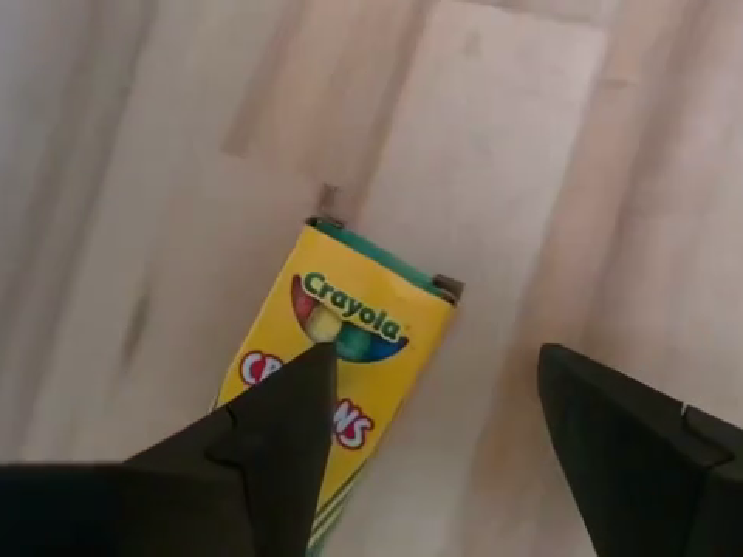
**Lateral offset, tool tip to the yellow crayon box at (x=347, y=331) in centimetres?**
2.0 to the left

**The yellow crayon box at (x=347, y=331) — depth in centimetres?**
10.6

